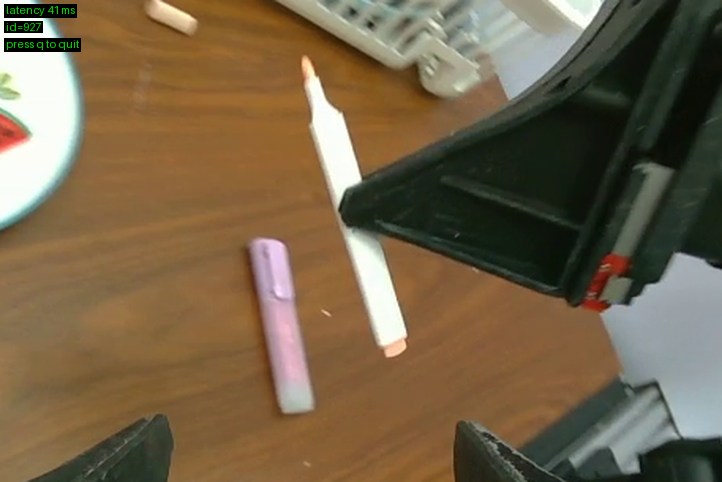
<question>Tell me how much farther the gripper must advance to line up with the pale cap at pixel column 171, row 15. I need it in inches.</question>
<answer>14.4 inches.</answer>
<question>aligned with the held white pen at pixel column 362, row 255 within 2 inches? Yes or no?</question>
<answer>Yes.</answer>
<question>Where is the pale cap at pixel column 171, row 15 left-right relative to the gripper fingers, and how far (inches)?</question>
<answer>4.3 inches to the left.</answer>
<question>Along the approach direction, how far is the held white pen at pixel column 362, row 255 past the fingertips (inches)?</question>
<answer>3.6 inches.</answer>
